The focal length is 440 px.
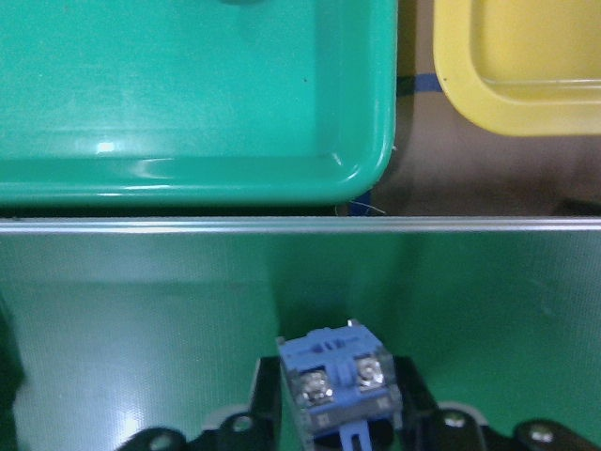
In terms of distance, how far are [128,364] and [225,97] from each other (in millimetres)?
124

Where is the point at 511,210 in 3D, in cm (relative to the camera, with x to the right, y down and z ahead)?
(10.2, -0.7, 21.2)

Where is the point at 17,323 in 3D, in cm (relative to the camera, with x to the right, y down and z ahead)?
(-10.4, 3.6, 15.8)

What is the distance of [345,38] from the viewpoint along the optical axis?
0.196 meters

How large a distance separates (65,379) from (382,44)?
17.9cm

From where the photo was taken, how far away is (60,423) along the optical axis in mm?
164

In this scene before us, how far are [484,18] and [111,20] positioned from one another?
17.0 centimetres

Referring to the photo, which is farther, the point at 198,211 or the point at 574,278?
the point at 198,211

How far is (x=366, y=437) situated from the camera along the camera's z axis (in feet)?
0.431

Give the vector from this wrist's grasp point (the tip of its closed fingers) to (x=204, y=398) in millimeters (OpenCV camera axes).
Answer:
(-48, 6, 0)

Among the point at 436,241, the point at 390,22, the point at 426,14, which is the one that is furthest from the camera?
the point at 426,14

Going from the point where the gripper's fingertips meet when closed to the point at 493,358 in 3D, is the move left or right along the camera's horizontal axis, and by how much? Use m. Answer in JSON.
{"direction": "right", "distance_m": 0.056}

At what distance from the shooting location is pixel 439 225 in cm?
14.7

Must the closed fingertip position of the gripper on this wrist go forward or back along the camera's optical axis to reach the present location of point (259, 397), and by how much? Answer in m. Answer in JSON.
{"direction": "back", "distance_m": 0.033}

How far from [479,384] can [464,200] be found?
9.0 cm

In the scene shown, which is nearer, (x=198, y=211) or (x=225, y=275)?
(x=225, y=275)

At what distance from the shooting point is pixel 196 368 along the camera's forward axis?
159 mm

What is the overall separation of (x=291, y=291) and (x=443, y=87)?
101 mm

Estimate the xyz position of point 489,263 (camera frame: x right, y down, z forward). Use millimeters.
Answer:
(63, 13, 148)

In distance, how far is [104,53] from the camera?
0.205 meters

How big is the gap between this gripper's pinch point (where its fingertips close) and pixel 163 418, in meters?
0.065

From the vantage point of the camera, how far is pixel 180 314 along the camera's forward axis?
0.155 meters

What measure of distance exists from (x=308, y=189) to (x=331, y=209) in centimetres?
2.4

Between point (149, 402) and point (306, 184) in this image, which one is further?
point (306, 184)

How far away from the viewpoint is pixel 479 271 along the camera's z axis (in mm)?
149

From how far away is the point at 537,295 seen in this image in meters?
0.150

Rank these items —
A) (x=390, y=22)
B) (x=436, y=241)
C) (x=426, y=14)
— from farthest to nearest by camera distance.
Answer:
(x=426, y=14)
(x=390, y=22)
(x=436, y=241)
